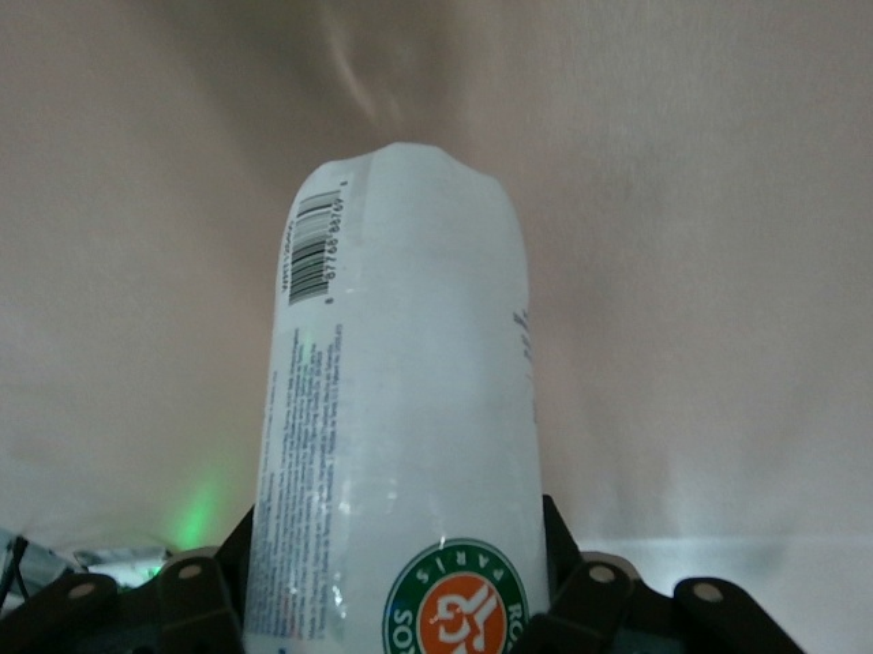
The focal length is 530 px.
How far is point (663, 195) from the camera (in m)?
0.241
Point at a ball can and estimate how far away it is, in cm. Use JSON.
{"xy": [397, 409], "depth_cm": 11.2}
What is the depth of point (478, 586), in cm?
10.7
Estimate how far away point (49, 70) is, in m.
0.223
